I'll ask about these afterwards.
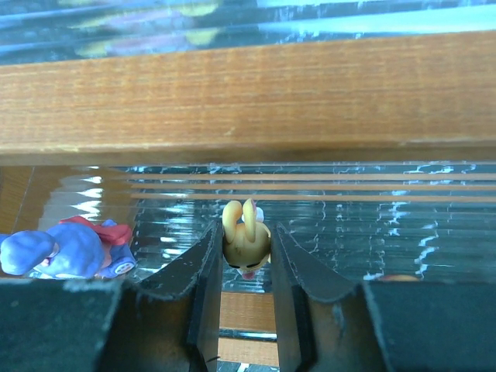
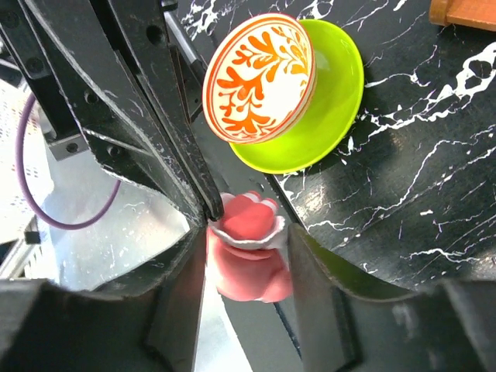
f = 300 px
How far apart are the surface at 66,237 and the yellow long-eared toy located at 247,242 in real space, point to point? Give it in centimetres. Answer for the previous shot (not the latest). approx. 8.9 centimetres
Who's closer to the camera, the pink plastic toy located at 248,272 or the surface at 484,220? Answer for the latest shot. the pink plastic toy located at 248,272
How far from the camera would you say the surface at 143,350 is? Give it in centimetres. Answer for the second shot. approx. 6.4 centimetres
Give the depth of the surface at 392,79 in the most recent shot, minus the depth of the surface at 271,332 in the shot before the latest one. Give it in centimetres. 9.1 centimetres
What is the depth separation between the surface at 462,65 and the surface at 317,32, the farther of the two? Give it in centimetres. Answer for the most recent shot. approx. 5.7 centimetres
